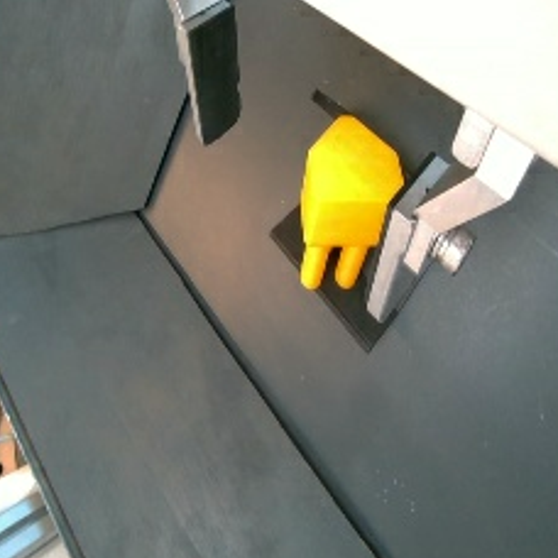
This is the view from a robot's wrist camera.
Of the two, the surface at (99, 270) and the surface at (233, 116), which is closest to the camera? The surface at (233, 116).
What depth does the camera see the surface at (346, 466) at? 37.5 centimetres.
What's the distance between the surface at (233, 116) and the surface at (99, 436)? 33.1 centimetres.
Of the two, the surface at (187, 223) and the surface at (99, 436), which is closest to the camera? The surface at (99, 436).
